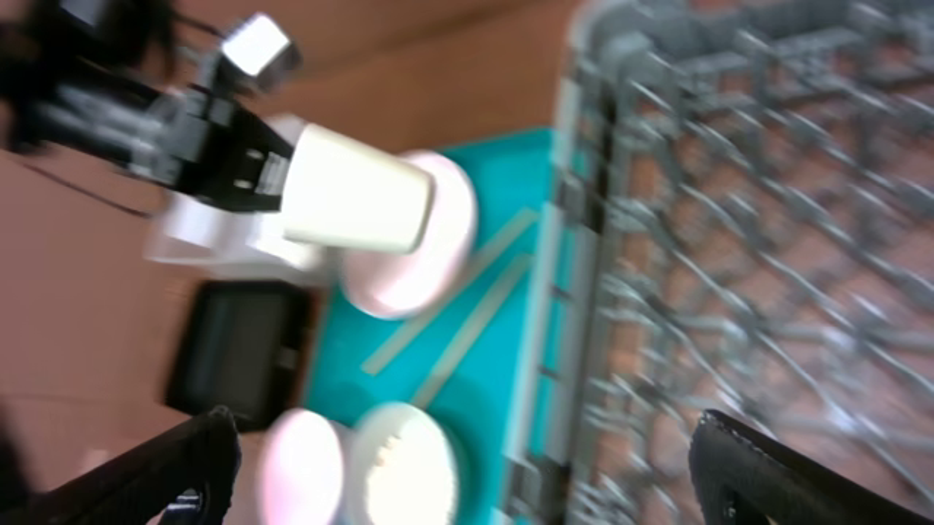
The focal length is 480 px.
> Is the target, the grey dish rack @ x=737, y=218, left or right of where the fingers are?
[A] left
[B] right
B
> Looking down the gripper's axis, how far ahead of the tips is the grey dish rack?
[A] 1.8 inches
[B] 3.1 inches
[C] 9.6 inches
[D] 5.5 inches
C
